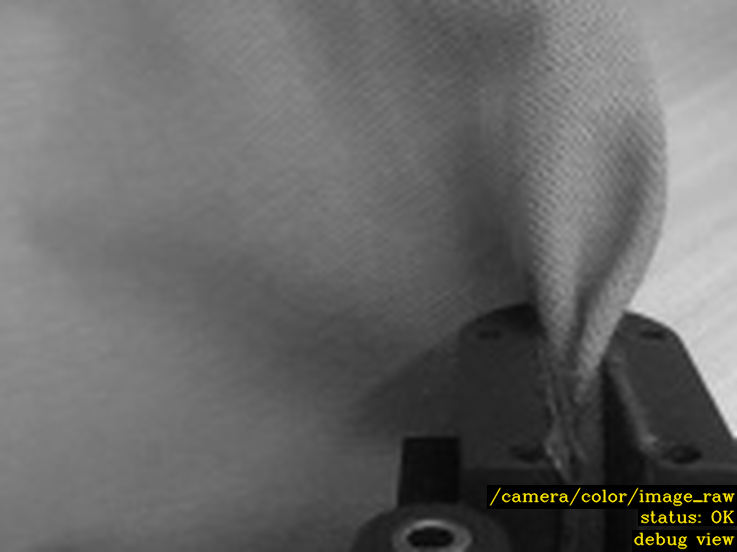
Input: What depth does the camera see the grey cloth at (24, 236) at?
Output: Depth: 18.4 centimeters.
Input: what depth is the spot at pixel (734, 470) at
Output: 7.5 centimeters or so.
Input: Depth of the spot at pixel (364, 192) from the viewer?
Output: About 16.4 centimeters.
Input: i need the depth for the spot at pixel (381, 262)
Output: Roughly 16.5 centimeters.
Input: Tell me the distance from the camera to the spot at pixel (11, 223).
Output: Close to 18.5 centimeters.
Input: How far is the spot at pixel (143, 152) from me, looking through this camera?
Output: Close to 18.4 centimeters.
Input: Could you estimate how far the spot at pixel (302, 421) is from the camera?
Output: I'd say 17.5 centimeters.
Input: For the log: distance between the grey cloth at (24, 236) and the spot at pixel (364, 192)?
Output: Straight line: 6.6 centimeters.
